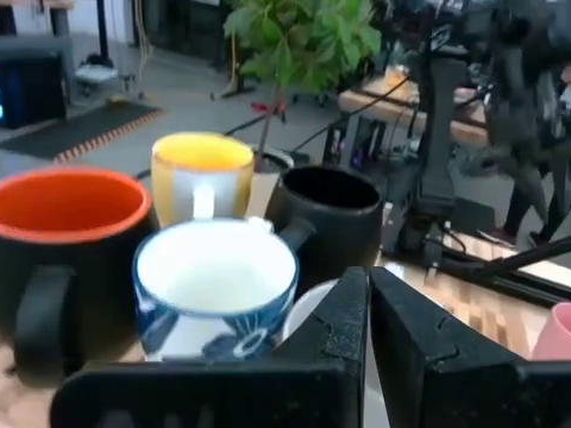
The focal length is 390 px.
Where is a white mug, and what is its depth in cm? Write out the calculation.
Position in the image: (215, 285)
Opposite edges: (135, 291), (295, 287)
Size in the image = sqrt((295 - 135)^2 + (291 - 287)^2) = 160 px
Real size: about 7.7 cm
Distance from the camera = focal length * real size / size in the image = 390 * 7.7 / 160 = 18.8 cm
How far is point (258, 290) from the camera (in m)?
0.203
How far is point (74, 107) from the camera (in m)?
3.547
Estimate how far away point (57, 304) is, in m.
0.191
